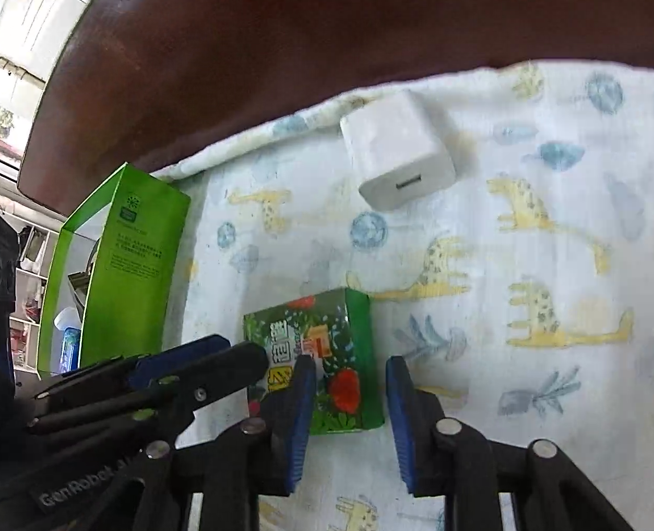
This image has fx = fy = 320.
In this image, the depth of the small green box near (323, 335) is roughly 12 centimetres.
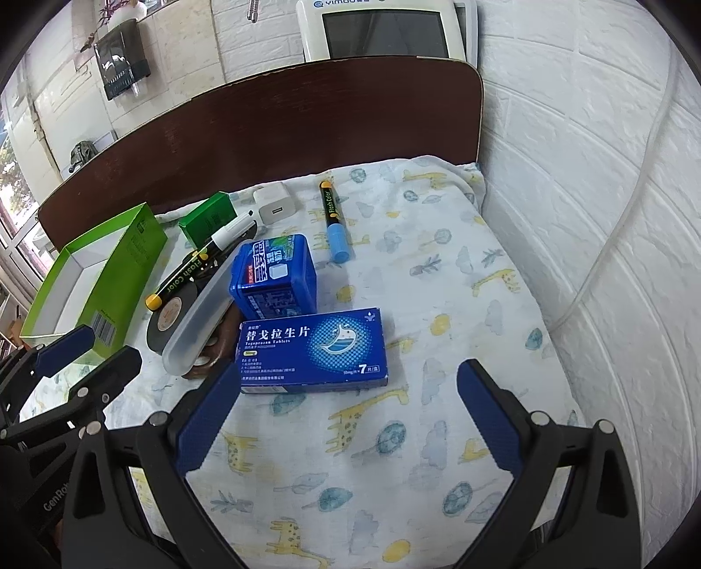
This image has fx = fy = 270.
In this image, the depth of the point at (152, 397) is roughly 16 centimetres.
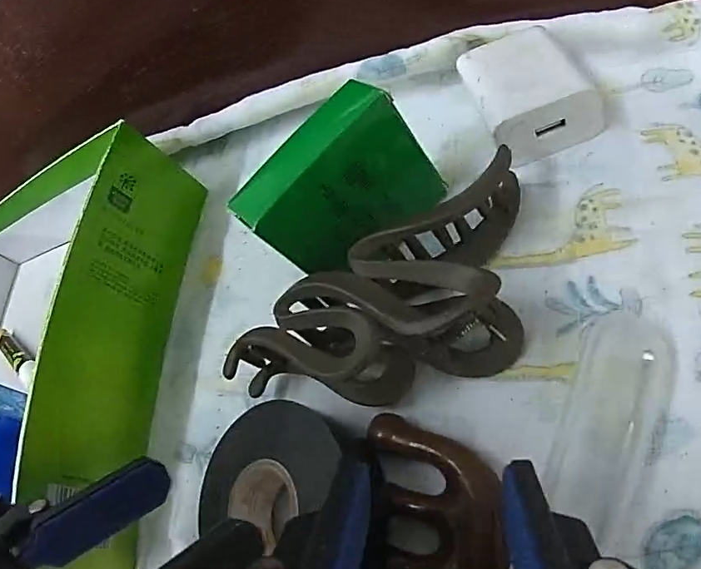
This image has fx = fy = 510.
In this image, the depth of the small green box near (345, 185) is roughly 15 centimetres.
